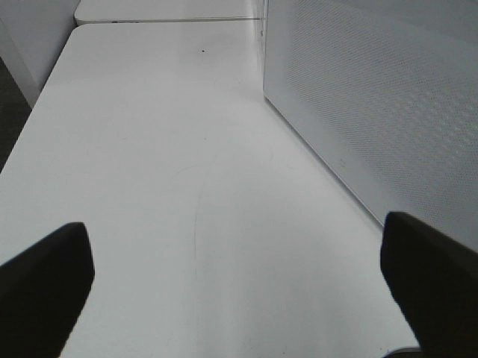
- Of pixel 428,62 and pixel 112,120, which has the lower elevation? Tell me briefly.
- It's pixel 112,120.
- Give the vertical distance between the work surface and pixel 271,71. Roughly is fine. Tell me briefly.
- Its height is 6 centimeters.
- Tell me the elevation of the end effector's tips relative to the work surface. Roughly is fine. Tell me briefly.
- The tips are 25 centimeters up.
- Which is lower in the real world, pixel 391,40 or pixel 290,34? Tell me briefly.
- It's pixel 290,34.
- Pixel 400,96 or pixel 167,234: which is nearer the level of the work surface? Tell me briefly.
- It's pixel 167,234.
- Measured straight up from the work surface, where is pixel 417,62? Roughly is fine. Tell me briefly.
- Its height is 19 centimeters.
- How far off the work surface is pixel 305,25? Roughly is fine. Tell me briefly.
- It's 15 centimeters up.
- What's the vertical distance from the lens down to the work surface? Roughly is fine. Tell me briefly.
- It's 36 centimeters up.
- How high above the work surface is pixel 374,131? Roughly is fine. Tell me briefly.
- It's 11 centimeters up.
